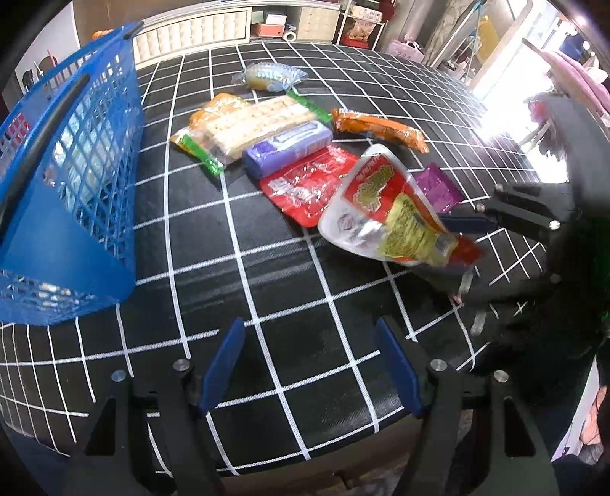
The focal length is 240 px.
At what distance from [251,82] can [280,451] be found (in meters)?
0.354

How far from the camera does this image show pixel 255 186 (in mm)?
176

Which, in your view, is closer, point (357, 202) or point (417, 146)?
point (357, 202)

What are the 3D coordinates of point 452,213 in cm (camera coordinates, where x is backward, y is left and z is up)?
(-15.2, -10.9, 3.2)

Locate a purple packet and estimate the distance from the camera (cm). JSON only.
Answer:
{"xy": [438, 187], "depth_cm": 20.3}

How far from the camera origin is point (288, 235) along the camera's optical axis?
16.6cm

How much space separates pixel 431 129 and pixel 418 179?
13.5 centimetres

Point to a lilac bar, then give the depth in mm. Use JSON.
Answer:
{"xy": [289, 149], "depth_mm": 172}

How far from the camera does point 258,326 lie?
13.9 centimetres

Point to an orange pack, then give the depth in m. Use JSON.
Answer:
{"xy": [377, 128], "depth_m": 0.203}

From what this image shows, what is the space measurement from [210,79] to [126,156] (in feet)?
0.609

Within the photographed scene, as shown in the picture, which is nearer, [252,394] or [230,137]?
[252,394]

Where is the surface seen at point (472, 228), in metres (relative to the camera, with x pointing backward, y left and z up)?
(-0.138, -0.118, 0.019)

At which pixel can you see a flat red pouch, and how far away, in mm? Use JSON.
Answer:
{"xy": [305, 183], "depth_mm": 180}

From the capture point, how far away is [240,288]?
0.480ft

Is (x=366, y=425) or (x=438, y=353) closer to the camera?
(x=366, y=425)

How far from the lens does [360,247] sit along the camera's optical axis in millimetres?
158

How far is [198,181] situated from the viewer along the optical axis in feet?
0.559

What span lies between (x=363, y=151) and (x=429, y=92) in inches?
11.51

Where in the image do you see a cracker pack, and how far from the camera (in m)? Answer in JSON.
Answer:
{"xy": [251, 122], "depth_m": 0.185}

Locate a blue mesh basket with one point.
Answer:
(76, 183)

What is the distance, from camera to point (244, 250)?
15.6cm

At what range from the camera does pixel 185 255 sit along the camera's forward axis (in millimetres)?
148
